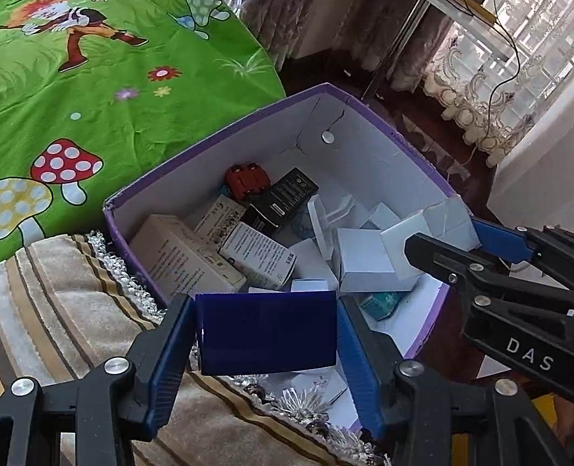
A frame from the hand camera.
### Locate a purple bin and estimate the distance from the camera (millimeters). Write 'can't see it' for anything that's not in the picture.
(213, 141), 282 millimeters

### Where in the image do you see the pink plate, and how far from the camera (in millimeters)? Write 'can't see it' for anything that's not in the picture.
can't see it

